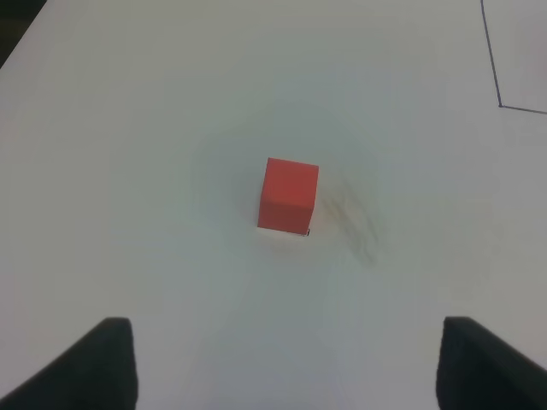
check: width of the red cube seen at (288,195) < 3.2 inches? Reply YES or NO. YES
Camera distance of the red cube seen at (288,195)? 36.1 centimeters
